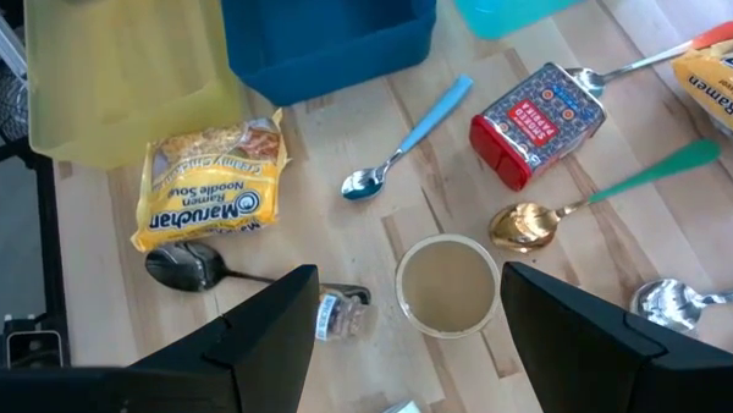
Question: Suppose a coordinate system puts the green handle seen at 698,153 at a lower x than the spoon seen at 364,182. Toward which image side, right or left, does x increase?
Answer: left

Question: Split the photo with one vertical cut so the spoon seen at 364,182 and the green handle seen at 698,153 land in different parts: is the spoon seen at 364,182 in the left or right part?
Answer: left

